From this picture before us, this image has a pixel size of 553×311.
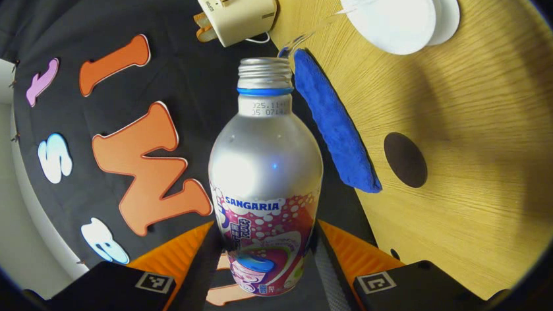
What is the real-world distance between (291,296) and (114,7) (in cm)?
123.2

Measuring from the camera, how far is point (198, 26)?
0.453 meters

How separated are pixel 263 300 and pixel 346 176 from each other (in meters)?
0.590

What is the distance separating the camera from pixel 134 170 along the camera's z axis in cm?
55.0

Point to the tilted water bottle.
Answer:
[264,163]

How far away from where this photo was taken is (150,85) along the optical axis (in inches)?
20.83

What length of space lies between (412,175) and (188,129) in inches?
22.39

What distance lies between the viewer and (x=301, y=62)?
17.38 inches

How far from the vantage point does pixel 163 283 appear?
66mm

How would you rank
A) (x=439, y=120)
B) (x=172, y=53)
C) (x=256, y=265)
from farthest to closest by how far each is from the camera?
(x=172, y=53) → (x=439, y=120) → (x=256, y=265)

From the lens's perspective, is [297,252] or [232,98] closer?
[297,252]

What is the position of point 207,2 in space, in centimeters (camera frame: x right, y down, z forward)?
(-15.1, -39.3, 34.1)

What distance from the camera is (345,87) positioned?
1.202 ft

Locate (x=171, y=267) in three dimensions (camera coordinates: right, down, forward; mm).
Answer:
(-53, 69, 87)

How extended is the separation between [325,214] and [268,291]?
0.500 meters

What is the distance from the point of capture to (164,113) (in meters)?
0.560

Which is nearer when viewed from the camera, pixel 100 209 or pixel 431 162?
pixel 431 162

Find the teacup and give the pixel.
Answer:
(387, 5)

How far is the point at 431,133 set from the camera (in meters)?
0.212
